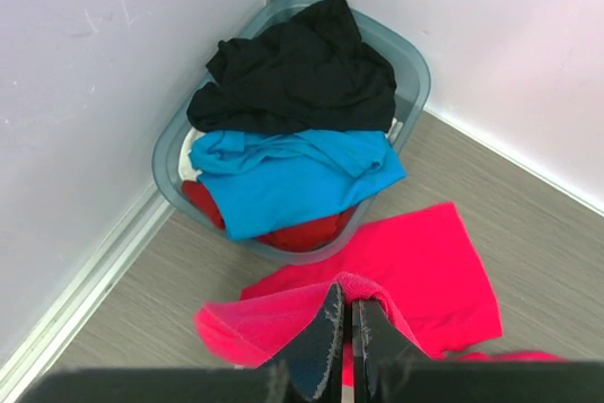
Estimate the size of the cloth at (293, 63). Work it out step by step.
Physical span ~ 24.2 cm
Opposite edges: (206, 66), (386, 61)
Apparent span = sqrt((386 - 206)**2 + (66 - 61)**2) = 180 px
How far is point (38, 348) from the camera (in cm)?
49.4
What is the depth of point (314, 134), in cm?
52.5
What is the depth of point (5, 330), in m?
0.470
